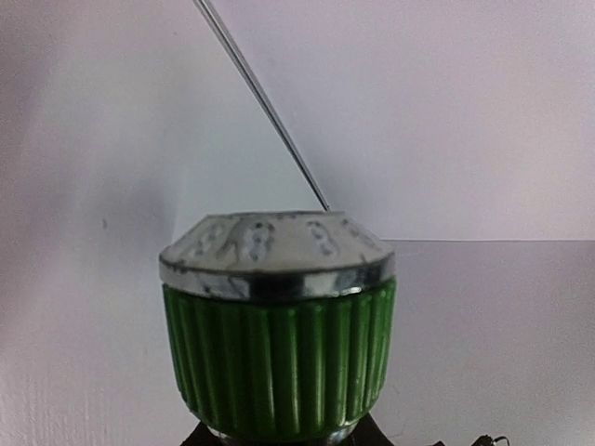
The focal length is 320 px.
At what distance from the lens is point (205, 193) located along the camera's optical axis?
226 millimetres

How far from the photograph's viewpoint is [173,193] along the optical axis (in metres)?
0.190

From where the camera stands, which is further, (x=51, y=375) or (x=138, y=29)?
(x=138, y=29)

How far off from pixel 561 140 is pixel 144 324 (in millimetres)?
560

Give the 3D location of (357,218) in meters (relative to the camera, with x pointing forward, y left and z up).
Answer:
(0.799, -0.173, -0.004)

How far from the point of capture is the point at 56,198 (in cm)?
11.0

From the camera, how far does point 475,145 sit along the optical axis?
0.413 meters

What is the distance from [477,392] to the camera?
29.13 inches

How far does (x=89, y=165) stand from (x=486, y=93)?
394mm

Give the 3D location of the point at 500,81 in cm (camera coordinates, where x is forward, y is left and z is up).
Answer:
(28.2, -24.0, 15.5)

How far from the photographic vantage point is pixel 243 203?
285mm

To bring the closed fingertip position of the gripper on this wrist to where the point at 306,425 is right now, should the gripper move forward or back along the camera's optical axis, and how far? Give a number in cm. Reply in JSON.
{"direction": "back", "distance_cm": 4.0}

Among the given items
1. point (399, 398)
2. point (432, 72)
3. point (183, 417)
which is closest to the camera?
point (183, 417)

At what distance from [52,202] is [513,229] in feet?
3.248

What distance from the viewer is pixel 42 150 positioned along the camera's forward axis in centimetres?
10.1

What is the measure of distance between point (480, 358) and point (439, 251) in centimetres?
36.6

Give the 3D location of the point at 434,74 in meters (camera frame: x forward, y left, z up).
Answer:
(0.298, -0.158, 0.156)

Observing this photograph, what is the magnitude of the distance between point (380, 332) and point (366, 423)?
0.98 inches

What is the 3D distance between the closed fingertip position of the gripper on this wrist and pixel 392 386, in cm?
92.0

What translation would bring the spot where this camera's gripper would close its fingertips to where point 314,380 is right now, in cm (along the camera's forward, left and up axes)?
(-4.1, -0.4, 2.2)

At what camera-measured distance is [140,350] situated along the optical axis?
6.12 inches

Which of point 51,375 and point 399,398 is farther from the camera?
point 399,398

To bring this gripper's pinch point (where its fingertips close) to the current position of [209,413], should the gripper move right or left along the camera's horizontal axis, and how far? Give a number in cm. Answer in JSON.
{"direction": "left", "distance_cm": 1.7}

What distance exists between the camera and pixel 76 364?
11.3 cm

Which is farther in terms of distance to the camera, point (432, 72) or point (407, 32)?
point (432, 72)

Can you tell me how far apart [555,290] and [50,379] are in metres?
1.169

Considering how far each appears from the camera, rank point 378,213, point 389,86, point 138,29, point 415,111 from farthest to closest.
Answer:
point 378,213
point 415,111
point 389,86
point 138,29
